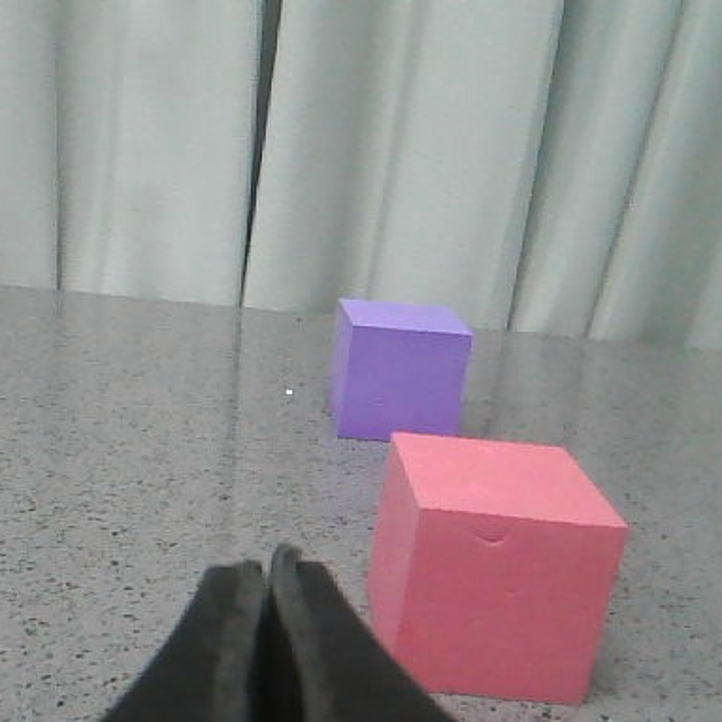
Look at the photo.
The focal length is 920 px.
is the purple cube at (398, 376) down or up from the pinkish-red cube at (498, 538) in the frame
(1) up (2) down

(1)

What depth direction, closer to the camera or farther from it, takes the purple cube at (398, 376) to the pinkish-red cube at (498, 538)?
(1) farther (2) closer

(2)

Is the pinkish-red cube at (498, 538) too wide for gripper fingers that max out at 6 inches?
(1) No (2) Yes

(1)

